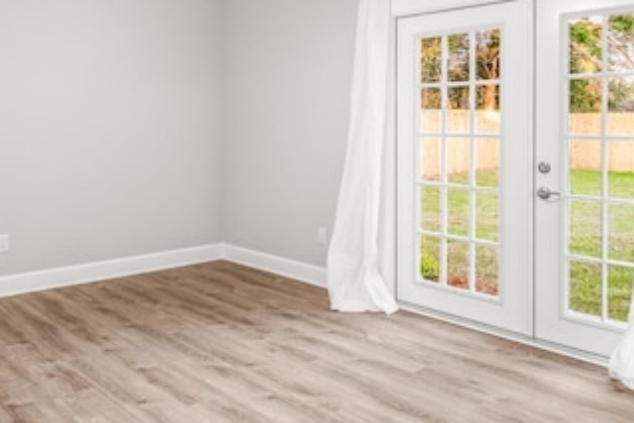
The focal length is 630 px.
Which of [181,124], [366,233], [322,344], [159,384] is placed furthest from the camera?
[181,124]

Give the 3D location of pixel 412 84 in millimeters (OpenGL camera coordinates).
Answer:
(644, 900, -4527)

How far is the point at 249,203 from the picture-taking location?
18.7 feet

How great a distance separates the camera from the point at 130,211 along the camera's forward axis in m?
5.20

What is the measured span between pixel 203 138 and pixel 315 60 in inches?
52.8

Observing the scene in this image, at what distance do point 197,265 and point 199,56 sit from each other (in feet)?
6.25

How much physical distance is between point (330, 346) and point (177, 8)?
3.23 meters

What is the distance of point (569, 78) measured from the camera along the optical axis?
12.7ft

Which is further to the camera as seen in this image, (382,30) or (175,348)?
(382,30)

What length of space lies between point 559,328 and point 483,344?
1.37ft

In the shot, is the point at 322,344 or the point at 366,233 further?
the point at 366,233

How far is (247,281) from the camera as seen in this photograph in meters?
5.25

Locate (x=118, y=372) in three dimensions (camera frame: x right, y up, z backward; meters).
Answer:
(-1.04, -0.84, -3.28)

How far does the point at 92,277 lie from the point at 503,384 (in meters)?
3.08

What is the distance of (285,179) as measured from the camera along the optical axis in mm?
5402

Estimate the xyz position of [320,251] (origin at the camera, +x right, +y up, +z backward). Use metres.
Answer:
(0.00, -0.30, -5.22)

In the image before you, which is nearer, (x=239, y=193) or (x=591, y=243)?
(x=591, y=243)

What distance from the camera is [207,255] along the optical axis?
5856 millimetres

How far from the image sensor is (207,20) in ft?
18.4

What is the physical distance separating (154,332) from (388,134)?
2.09m

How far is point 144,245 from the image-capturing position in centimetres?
535

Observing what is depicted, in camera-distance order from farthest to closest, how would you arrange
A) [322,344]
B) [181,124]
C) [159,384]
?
[181,124], [322,344], [159,384]

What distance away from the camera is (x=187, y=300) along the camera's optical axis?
4615 millimetres
